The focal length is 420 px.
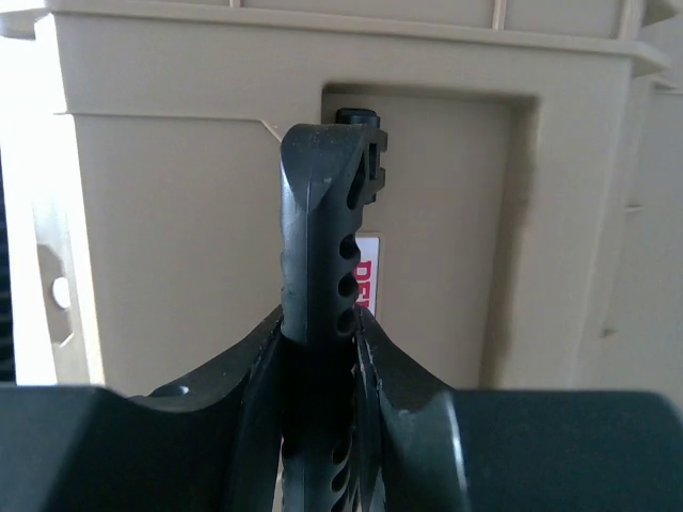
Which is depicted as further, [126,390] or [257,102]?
[257,102]

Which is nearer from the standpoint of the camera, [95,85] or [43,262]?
[95,85]

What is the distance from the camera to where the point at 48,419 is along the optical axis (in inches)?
1.26

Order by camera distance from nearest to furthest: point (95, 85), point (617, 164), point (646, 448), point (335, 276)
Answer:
point (646, 448)
point (335, 276)
point (95, 85)
point (617, 164)

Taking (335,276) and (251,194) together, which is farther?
(251,194)

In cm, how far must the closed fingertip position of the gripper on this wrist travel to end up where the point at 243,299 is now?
3.0

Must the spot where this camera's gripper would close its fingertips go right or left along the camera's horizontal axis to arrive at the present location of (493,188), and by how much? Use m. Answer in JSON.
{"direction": "right", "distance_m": 0.071}

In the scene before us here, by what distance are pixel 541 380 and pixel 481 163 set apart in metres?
0.112

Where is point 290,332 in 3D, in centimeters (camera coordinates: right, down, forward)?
(-1.3, 1.8, 10.5)

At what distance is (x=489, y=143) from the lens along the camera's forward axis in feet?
0.552

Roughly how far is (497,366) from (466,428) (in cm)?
18.2

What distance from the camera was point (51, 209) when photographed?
15.5cm

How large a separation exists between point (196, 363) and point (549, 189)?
0.522 feet

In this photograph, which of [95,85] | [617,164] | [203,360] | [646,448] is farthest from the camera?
[617,164]

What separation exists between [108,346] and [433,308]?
0.131 metres

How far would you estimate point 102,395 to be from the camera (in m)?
0.033

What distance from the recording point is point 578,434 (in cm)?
3.1

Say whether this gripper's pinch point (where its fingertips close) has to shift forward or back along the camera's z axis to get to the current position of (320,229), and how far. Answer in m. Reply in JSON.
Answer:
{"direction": "back", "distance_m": 0.053}

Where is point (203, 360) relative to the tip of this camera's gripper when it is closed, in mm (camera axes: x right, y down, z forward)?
(-46, 20, 7)

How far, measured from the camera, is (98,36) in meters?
0.126

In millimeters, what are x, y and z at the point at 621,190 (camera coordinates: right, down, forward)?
(131, -34, 193)

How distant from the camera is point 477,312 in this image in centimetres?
19.5

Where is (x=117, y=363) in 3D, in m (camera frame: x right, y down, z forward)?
(-0.082, 0.037, 0.152)

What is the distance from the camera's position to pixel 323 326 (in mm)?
103

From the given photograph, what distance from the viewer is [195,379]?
79 mm

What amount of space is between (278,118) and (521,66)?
92 mm

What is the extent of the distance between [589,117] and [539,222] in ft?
0.149
